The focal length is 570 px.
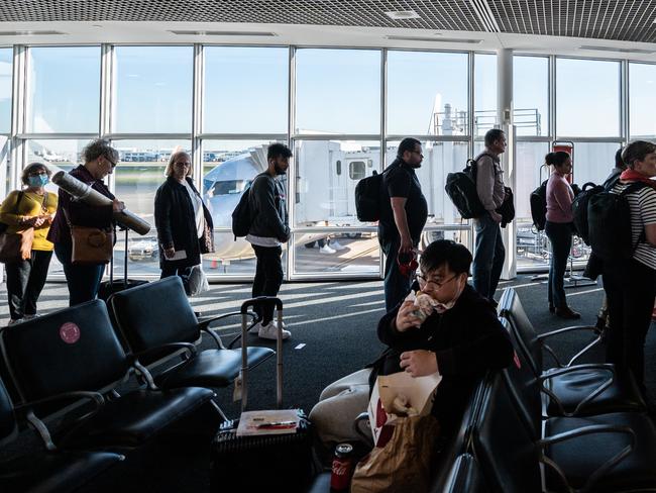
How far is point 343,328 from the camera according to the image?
5469 millimetres

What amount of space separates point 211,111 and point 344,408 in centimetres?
699

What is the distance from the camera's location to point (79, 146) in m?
8.62

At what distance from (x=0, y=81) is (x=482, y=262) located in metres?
7.61

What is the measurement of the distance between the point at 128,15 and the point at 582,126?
6907mm

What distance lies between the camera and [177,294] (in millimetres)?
3391

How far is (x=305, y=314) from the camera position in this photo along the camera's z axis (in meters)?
6.12

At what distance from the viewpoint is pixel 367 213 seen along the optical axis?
173 inches

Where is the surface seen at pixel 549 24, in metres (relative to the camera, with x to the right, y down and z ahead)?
(2.60, -2.60, 6.68)

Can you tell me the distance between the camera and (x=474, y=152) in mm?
8938

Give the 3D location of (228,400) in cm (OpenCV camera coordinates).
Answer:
(-62, 97, 357)

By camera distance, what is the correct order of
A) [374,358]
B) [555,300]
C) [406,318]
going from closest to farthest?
[406,318]
[374,358]
[555,300]

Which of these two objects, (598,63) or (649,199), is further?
(598,63)

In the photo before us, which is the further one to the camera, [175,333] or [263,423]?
[175,333]

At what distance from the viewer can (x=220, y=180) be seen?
8.62 metres

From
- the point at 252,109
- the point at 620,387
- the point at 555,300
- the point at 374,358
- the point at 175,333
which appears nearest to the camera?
the point at 620,387

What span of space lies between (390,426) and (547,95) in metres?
8.56

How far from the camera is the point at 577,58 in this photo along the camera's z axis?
8.96 meters

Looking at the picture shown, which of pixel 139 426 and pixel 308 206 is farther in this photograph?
pixel 308 206

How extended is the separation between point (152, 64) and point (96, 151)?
5.19 m

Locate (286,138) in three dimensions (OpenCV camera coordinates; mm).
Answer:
(-623, -1600, 8477)

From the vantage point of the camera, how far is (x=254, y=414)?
7.48ft

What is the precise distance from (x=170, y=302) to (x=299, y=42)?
5.92 meters
